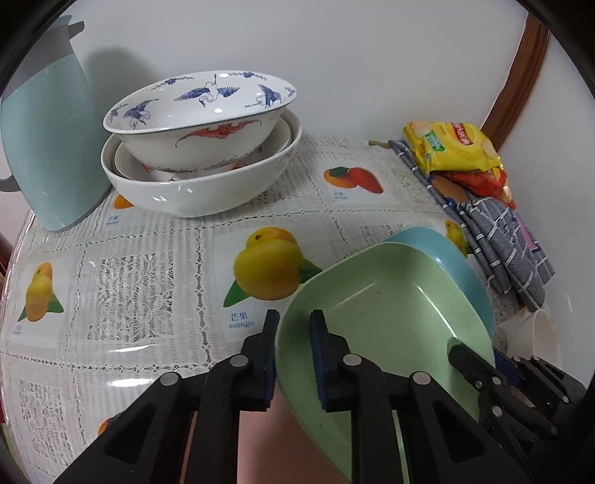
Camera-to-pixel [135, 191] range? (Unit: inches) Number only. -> 5.0
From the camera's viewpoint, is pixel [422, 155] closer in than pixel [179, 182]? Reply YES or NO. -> NO
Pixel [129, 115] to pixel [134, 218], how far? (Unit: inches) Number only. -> 4.2
